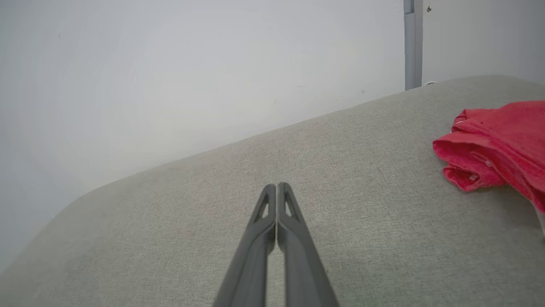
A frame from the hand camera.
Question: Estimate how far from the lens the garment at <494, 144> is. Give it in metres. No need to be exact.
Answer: approx. 0.16 m

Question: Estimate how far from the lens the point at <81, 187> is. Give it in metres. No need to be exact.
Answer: approx. 0.78 m

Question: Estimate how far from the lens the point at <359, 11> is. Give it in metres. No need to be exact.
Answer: approx. 0.46 m

